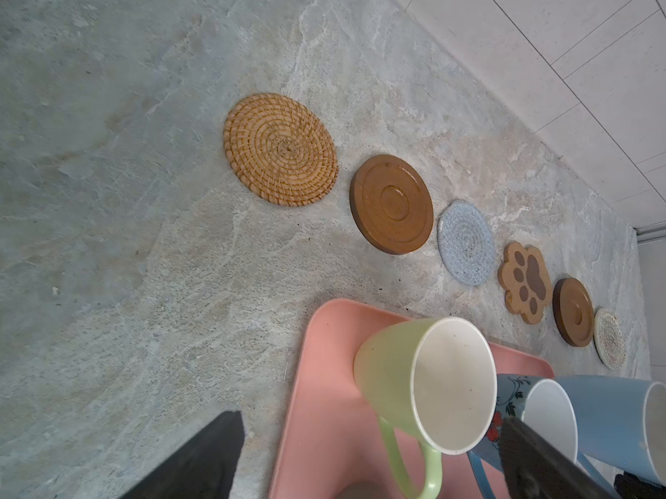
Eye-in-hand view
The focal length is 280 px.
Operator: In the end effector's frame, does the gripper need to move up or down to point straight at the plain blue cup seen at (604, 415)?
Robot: down
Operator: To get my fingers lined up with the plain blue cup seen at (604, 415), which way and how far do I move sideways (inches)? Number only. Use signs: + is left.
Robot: -9.7
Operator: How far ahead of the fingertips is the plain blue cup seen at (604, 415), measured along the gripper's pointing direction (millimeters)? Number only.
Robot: 132
